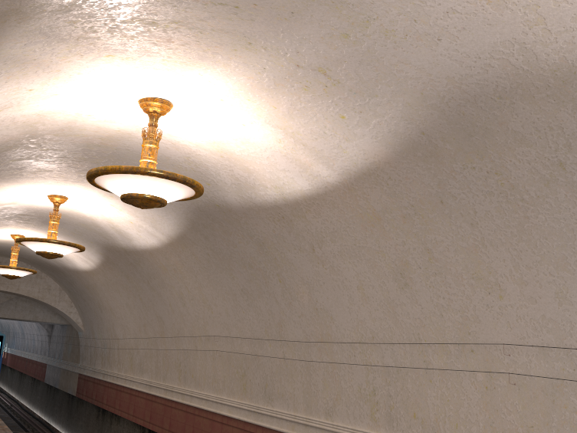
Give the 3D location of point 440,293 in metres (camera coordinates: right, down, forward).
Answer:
(1.34, 0.68, 6.03)

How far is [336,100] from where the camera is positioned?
5.21 metres

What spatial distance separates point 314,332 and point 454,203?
10.7ft

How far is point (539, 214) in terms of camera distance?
15.8 ft

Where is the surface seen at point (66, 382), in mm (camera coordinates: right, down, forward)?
(-7082, 5301, 21248)

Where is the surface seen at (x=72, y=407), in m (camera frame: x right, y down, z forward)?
(-6.59, 5.82, 20.33)

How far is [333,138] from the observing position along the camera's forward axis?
5709 mm

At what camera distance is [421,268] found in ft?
20.1

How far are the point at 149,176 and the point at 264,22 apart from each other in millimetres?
1677

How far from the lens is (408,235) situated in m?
6.04

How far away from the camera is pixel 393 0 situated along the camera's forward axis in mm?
3959

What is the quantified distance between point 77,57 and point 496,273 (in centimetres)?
356

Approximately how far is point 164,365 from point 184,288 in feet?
8.61

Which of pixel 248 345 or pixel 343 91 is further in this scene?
pixel 248 345

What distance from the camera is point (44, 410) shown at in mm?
24268

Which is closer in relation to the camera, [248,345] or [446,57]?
[446,57]

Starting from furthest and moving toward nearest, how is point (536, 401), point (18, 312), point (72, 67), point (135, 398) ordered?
point (18, 312)
point (135, 398)
point (536, 401)
point (72, 67)

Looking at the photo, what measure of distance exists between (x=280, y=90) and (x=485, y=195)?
1.75m

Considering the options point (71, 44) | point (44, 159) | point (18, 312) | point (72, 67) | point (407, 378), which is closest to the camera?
point (71, 44)

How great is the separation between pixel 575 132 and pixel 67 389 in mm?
19799

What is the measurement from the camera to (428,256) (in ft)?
19.6

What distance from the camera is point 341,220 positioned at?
6660 mm
